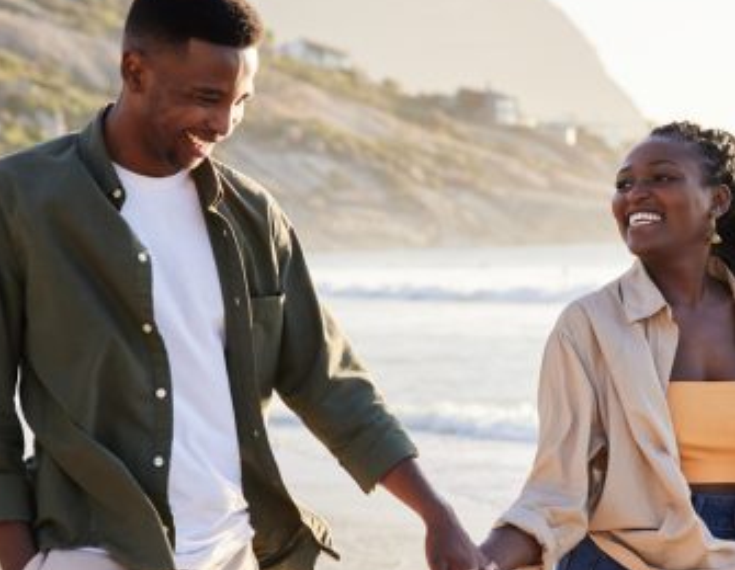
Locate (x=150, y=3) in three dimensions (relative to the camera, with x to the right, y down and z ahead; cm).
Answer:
(-34, -44, 344)

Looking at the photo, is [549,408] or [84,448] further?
[549,408]

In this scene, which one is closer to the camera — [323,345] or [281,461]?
[323,345]

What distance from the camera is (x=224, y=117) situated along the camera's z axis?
3.44 m

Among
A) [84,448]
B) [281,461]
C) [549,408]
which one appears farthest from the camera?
[281,461]

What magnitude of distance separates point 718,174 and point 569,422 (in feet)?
1.97

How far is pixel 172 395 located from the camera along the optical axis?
3.40 metres

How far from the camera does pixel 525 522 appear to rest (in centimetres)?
386

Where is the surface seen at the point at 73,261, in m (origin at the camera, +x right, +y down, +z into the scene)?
(-0.46, -0.04, 3.43)

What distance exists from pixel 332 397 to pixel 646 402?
0.59m

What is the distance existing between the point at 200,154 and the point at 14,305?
38cm

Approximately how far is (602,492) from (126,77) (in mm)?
1152

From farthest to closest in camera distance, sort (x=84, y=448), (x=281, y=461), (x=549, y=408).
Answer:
(x=281, y=461) → (x=549, y=408) → (x=84, y=448)

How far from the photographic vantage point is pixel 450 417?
705 inches

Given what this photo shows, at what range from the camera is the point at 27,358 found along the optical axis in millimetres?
3483

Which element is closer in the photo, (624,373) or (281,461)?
(624,373)

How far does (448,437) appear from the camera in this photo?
1687 centimetres

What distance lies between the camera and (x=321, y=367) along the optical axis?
146 inches

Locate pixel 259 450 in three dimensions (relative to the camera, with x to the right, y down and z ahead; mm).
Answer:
(-173, 267, 3523)

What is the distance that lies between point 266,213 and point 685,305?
37.0 inches

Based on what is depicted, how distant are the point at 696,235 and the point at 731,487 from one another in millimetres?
508

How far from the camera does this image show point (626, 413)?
391cm

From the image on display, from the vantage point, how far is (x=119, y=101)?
3.56 m
